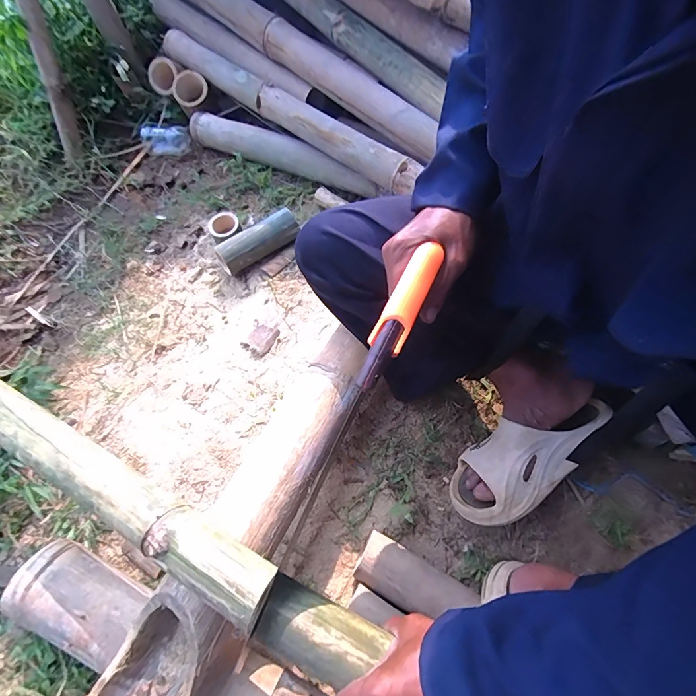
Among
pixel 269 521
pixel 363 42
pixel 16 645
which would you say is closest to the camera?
pixel 269 521

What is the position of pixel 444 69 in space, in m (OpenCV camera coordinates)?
(0.175, -0.503, 0.682)

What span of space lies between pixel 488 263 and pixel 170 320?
1.929 feet

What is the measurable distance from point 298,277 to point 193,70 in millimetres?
559

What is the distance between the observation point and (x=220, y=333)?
2.286 feet

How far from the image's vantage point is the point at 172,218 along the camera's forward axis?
82.0cm

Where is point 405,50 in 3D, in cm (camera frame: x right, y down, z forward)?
(10.7, -55.3, 70.2)

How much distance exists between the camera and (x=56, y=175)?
0.84 meters

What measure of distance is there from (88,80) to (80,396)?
755 millimetres

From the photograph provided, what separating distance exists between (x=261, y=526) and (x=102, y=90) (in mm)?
1014

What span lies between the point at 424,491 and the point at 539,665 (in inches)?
13.16

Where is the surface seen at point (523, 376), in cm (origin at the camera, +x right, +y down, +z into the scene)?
(24.0, 3.8, 51.4)

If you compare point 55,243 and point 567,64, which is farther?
point 55,243

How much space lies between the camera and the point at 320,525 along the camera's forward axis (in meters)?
0.55

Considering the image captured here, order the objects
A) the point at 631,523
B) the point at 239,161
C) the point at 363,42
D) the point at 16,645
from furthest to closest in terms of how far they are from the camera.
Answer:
1. the point at 239,161
2. the point at 363,42
3. the point at 631,523
4. the point at 16,645

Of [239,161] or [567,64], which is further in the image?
[239,161]

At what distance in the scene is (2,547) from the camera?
0.55m

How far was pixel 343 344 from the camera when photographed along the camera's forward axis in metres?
0.55

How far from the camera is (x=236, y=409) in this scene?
629 mm

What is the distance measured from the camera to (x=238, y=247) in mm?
709

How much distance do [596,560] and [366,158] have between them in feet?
2.49

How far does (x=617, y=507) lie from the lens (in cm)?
56.8

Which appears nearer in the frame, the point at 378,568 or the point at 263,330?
the point at 378,568
